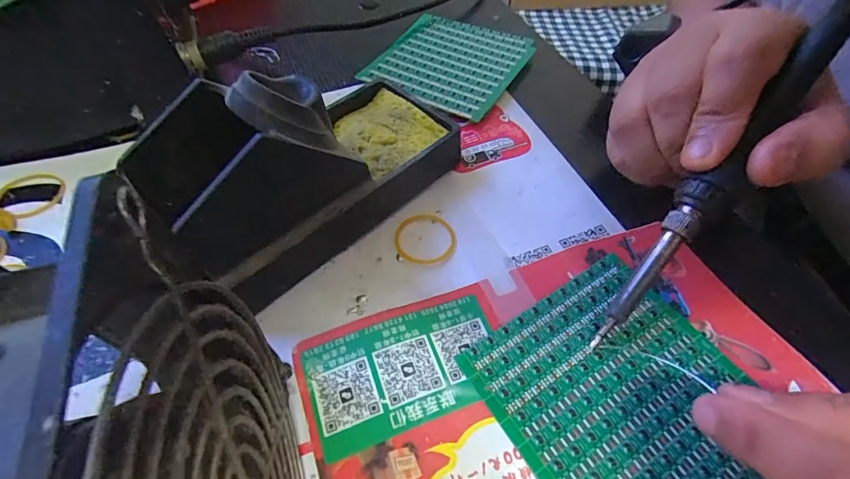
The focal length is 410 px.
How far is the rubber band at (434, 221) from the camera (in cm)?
21.1
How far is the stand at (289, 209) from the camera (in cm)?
19.4
